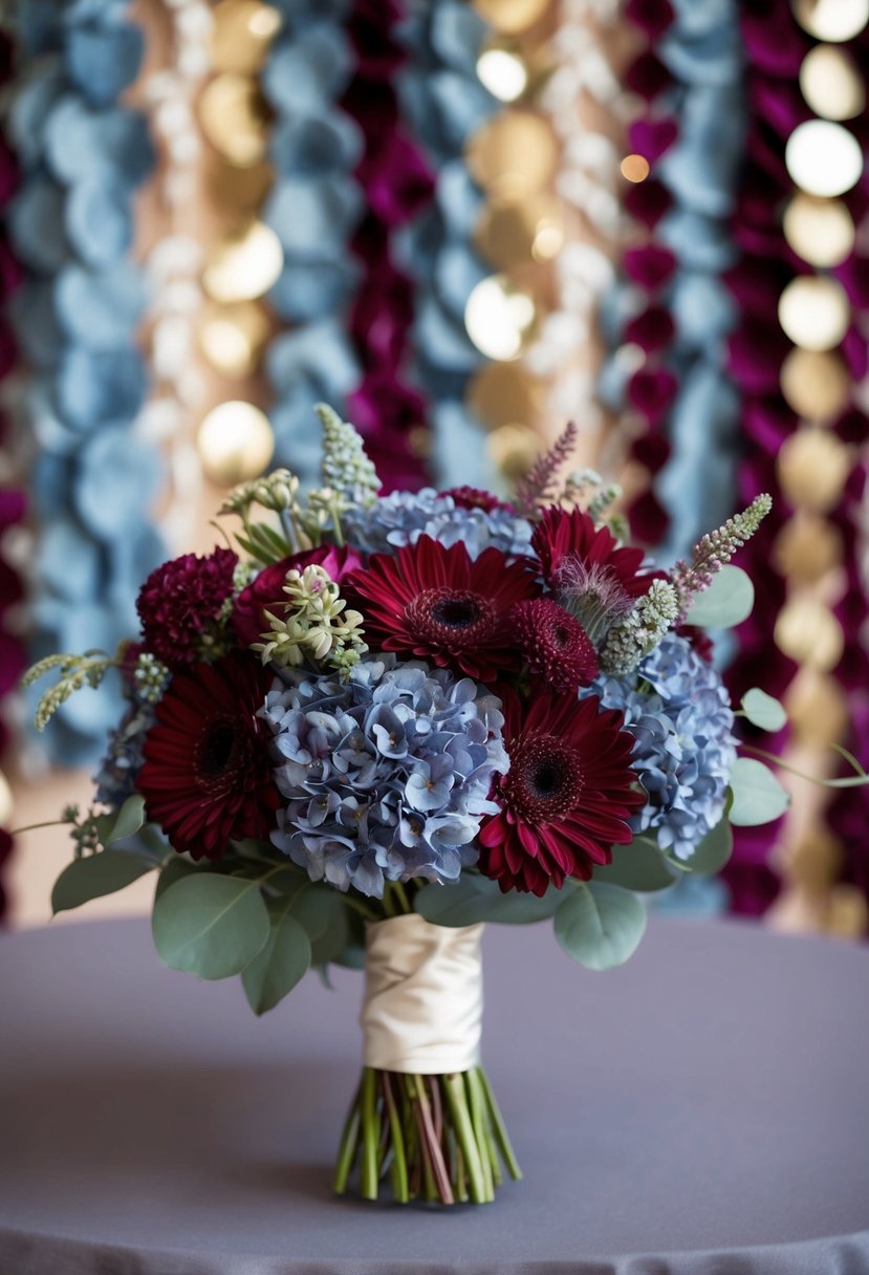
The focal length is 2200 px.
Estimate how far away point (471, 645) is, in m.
1.105
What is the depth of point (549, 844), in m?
1.082
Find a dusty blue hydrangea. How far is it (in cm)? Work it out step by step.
Pixel: (383, 773)
Edge pixels: (273, 834), (500, 707)
Size in pixels = sqrt((500 - 273)^2 + (834 - 707)^2) = 260 px
True size ≈ 12.8 cm
Depth = focal length * true size / size in pixels = 2200 * 12.8 / 260 = 108.3 cm
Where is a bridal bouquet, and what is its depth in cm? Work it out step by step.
Pixel: (415, 763)
Edge pixels: (199, 974), (766, 496)
Size in pixels = sqrt((766 - 199)^2 + (974 - 496)^2) = 742 px
True size ≈ 38.4 cm
Depth = focal length * true size / size in pixels = 2200 * 38.4 / 742 = 113.9 cm
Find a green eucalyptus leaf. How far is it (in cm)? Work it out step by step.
Pixel: (483, 903)
Edge pixels: (414, 901), (557, 907)
Size in pixels = sqrt((557 - 414)^2 + (907 - 901)^2) = 143 px
True size ≈ 7.5 cm
Depth = focal length * true size / size in pixels = 2200 * 7.5 / 143 = 115.4 cm
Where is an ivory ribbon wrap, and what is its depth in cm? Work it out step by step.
Pixel: (421, 996)
Edge pixels: (420, 916), (425, 1074)
Size in pixels = sqrt((425 - 420)^2 + (1074 - 916)^2) = 158 px
True size ≈ 8.5 cm
Depth = focal length * true size / size in pixels = 2200 * 8.5 / 158 = 118.4 cm
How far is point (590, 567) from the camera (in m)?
1.137
